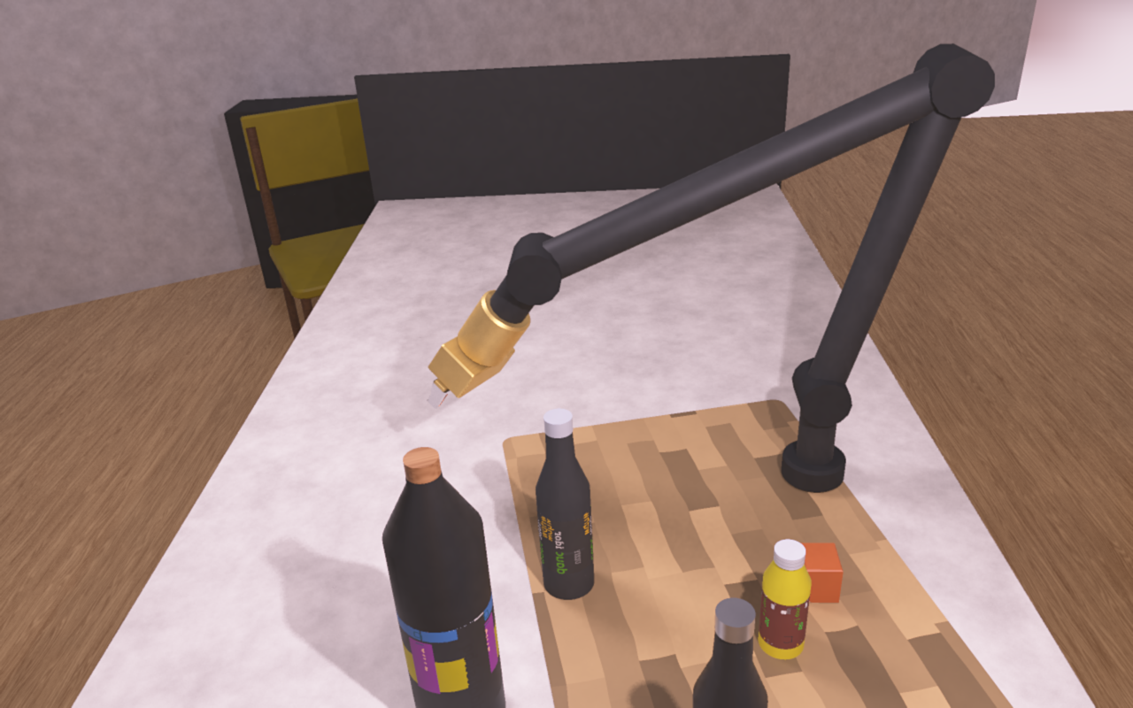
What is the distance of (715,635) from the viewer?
2.193ft

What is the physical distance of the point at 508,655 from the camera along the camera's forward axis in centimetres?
92.9

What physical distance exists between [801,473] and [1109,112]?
5173 mm

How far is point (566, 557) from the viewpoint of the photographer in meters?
0.96

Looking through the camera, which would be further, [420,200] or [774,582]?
[420,200]

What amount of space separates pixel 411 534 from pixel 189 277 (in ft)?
10.81

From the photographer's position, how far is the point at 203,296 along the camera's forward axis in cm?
348.4

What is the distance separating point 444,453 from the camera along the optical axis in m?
1.26

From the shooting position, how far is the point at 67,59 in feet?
10.27

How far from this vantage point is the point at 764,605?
889 mm

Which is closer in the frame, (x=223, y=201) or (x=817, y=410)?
(x=817, y=410)

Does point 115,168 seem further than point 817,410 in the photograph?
Yes

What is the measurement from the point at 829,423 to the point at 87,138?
10.399ft

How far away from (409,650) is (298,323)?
2.18 meters

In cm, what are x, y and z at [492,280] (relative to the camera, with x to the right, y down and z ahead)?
(-15.1, -14.9, 177.8)

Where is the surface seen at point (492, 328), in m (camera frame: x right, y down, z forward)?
(-0.086, -0.030, 1.017)

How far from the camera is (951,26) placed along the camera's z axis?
4.98 meters
